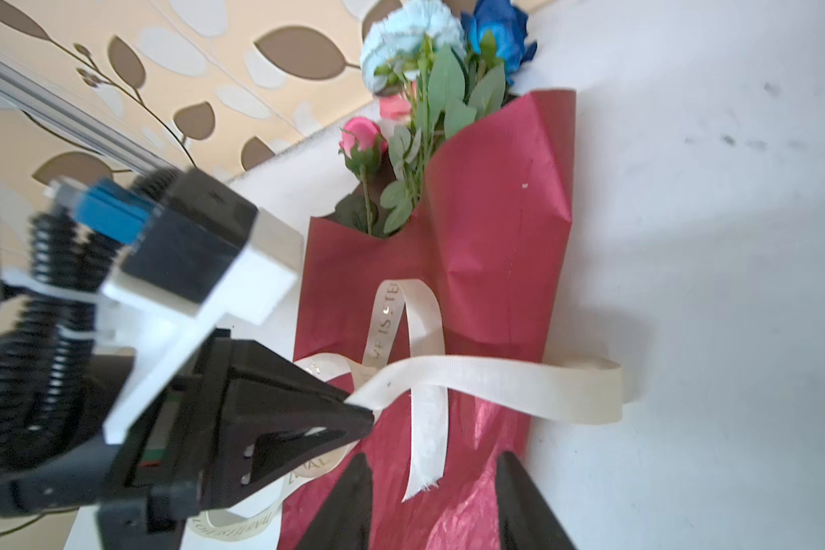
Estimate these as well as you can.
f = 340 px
1. Should a hand pushing the cream printed ribbon seen at (559,401) toward the gripper rest on its left side, camera's view?
Options: no | yes
no
2. From the camera's view, which way should the gripper move to reach the cream printed ribbon seen at (559,401): right or left?
Options: right | left
right
